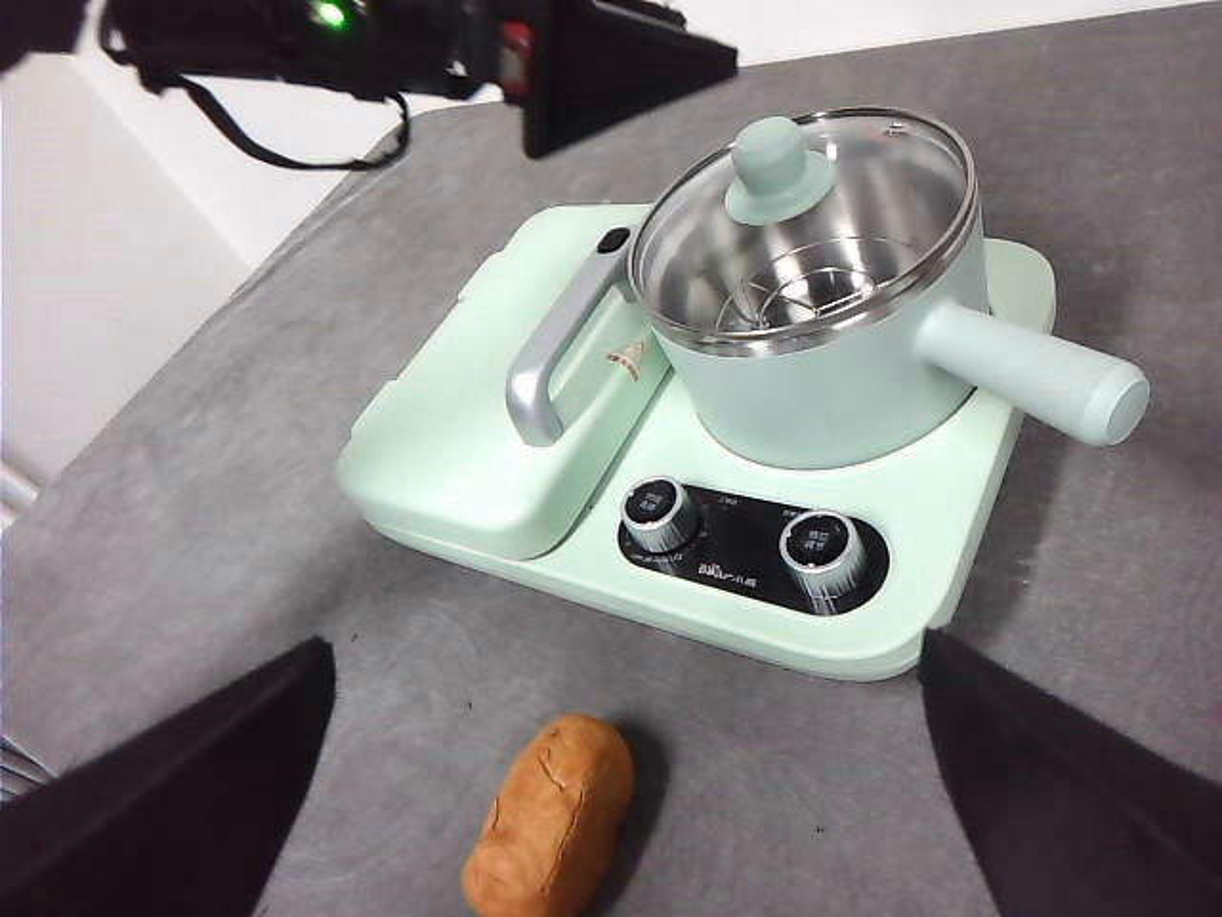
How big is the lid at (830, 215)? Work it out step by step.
Physical size ≈ 15.0 cm
Edge pixels: (639, 294), (971, 157)
Size in pixels = √((971 − 639)² + (294 − 157)²) = 359 px
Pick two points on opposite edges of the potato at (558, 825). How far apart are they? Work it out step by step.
Physical size ≈ 5.6 cm
Edge pixels: (495, 797), (611, 850)
Size in pixels = √((611 − 495)² + (850 − 797)²) = 128 px
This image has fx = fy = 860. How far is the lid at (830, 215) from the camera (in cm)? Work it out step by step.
Distance = focal length × physical size ÷ size in pixels = 860 × 15.0 ÷ 359 = 35.9 cm
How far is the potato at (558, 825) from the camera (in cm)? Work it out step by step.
Distance = focal length × physical size ÷ size in pixels = 860 × 5.6 ÷ 128 = 37.6 cm
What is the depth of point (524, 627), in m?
0.488
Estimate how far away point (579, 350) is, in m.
0.461
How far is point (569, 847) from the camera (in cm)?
35.4
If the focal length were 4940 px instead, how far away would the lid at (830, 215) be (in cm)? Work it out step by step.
Distance = focal length × physical size ÷ size in pixels = 4940 × 15.0 ÷ 359 = 206.4 cm
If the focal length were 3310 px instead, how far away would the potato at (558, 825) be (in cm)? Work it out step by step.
Distance = focal length × physical size ÷ size in pixels = 3310 × 5.6 ÷ 128 = 144.8 cm
